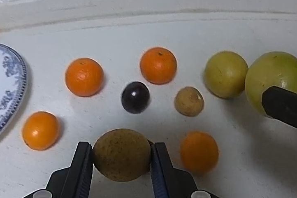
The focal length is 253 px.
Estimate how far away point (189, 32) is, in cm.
36.8
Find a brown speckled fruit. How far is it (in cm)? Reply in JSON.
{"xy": [121, 155], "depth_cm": 10.7}
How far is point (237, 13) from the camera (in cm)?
42.4
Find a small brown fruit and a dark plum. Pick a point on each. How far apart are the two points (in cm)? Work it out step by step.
Small brown fruit: pixel (189, 100), depth ≈ 23.1 cm
Dark plum: pixel (136, 97), depth ≈ 23.7 cm
Gap in the image plane ≈ 5.0 cm
Depth gap = 23.7 - 23.1 = 0.6 cm
Total distance = √(gap in the image plane² + depth gap²) = √(5.0² + 0.6²) = 5.0 cm
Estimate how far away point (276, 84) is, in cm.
14.6
